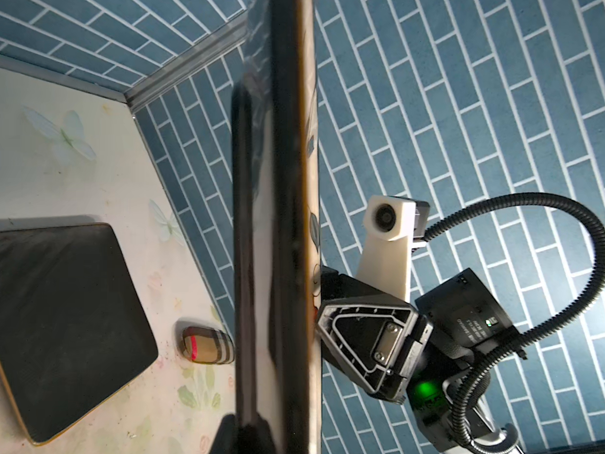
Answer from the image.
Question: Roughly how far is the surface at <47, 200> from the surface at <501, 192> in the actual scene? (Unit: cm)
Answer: It's about 75.7cm.

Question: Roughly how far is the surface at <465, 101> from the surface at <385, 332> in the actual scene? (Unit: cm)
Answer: It's about 55.4cm.

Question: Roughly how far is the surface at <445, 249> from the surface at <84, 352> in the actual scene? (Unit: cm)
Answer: It's about 64.9cm.

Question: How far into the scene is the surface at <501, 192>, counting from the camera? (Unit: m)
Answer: The surface at <501, 192> sits about 0.676m away.

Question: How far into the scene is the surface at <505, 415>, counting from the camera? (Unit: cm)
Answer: Its depth is about 74.6cm.

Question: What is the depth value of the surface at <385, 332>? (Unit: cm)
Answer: Estimated at 24.7cm.

